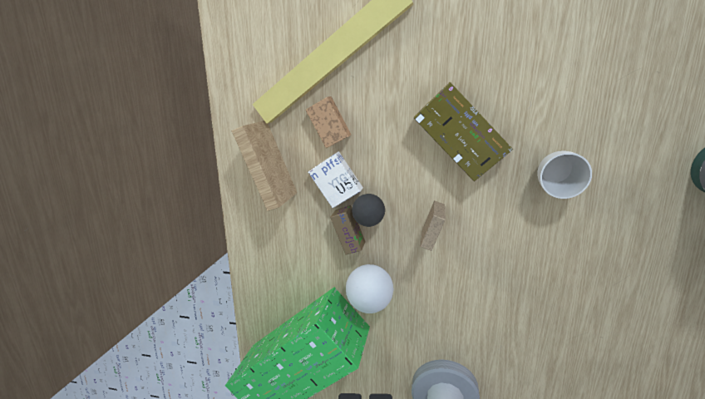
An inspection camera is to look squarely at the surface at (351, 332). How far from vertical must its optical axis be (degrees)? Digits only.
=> 90
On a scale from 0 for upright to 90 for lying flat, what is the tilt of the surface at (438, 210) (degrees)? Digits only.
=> 0
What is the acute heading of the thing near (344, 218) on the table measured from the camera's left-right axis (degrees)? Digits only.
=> 69
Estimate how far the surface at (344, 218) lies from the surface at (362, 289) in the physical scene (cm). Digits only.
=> 8.7
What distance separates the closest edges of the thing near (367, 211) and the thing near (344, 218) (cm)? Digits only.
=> 0.5
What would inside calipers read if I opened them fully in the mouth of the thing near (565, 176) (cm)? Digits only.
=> 4.4
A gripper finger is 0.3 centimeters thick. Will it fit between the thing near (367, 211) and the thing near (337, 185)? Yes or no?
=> Yes
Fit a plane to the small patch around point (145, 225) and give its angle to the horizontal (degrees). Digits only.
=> 90
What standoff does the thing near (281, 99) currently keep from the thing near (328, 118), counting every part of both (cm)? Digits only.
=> 1.6
